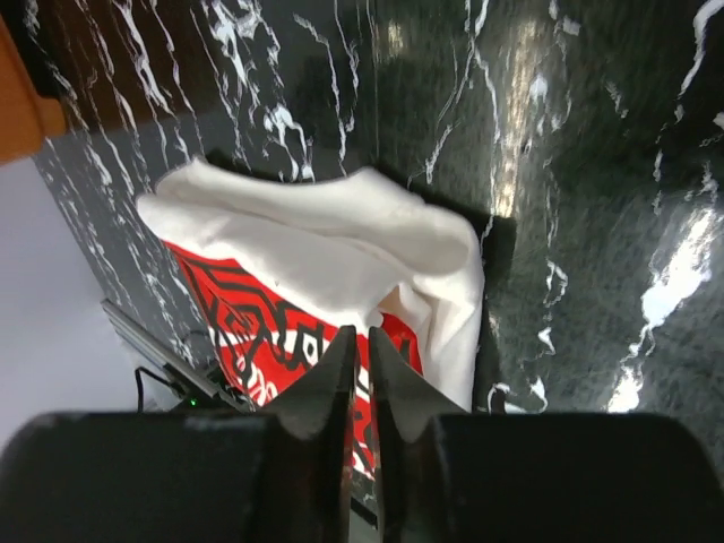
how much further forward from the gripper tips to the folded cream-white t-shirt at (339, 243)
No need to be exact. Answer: 0.07 m
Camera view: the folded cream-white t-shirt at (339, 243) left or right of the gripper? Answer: left
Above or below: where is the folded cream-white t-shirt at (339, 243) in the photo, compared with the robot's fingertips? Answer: above
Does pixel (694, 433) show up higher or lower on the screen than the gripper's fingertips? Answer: lower
